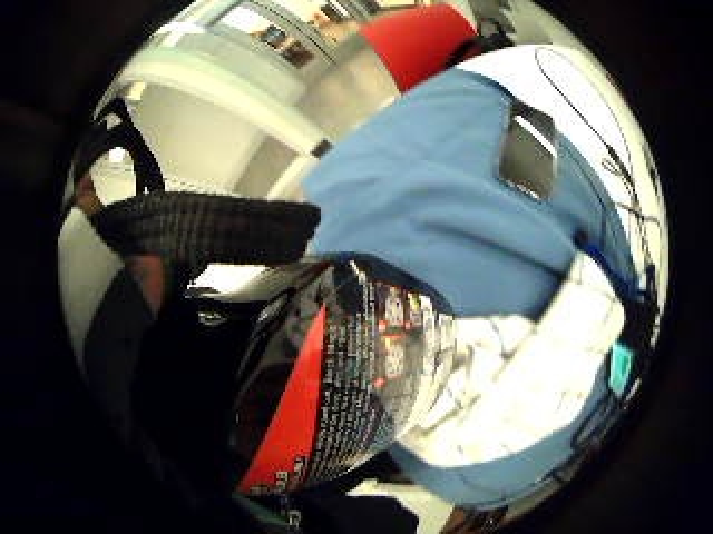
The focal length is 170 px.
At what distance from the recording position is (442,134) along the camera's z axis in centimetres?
17.1
